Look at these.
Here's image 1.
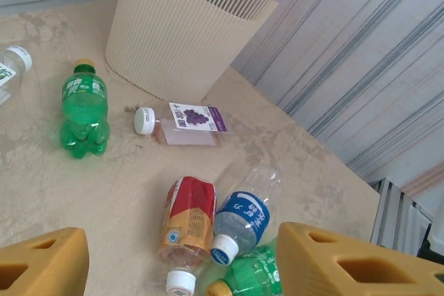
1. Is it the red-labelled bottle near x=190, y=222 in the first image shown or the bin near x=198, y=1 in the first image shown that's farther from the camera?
the bin
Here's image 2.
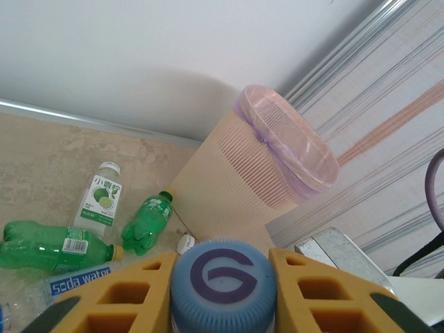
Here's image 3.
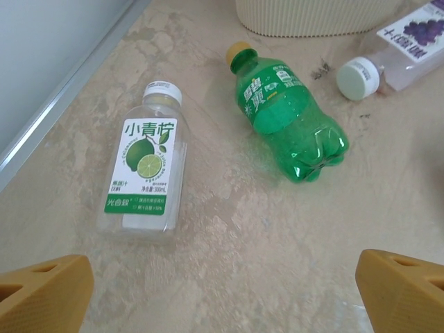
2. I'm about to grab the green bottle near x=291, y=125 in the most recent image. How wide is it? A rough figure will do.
~58 mm
